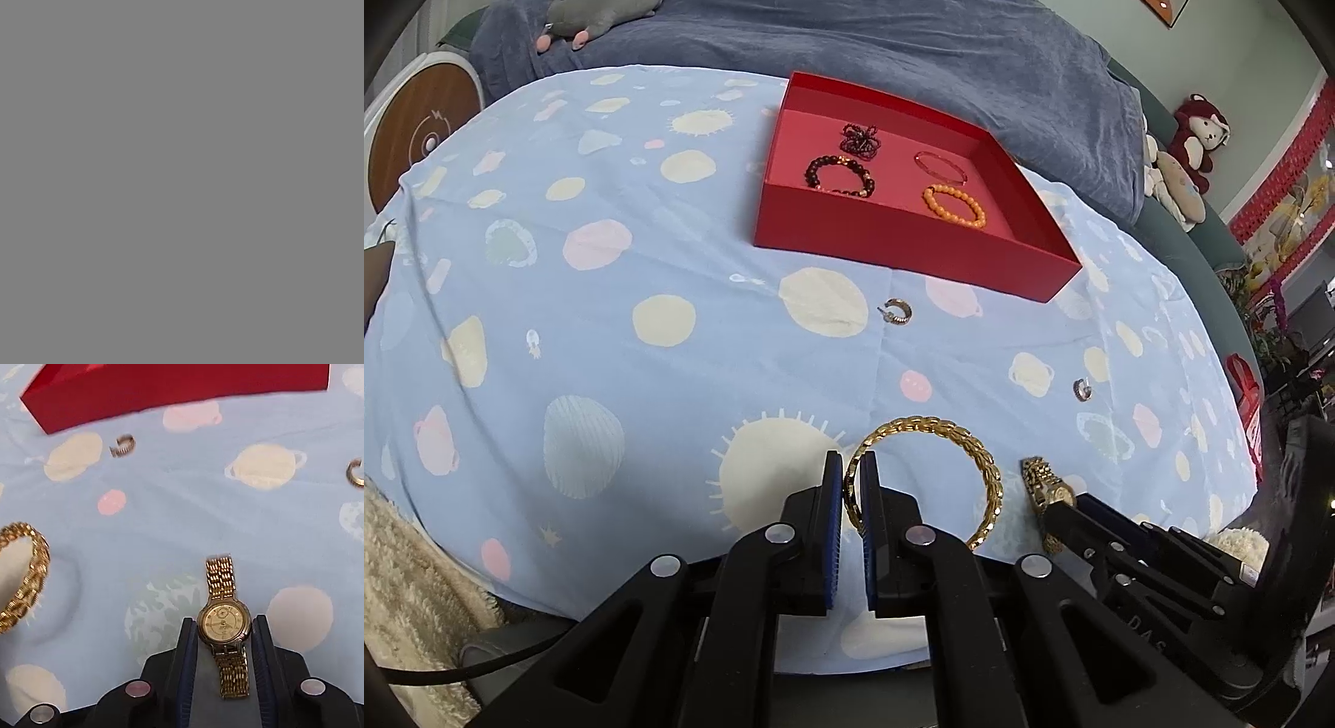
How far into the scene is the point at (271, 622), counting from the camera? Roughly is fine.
13 cm

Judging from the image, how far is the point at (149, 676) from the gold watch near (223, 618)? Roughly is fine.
4 cm

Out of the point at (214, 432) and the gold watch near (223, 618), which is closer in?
the gold watch near (223, 618)

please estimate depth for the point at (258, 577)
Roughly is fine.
14 cm

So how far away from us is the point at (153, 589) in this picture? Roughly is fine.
16 cm

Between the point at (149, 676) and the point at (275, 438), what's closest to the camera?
the point at (149, 676)

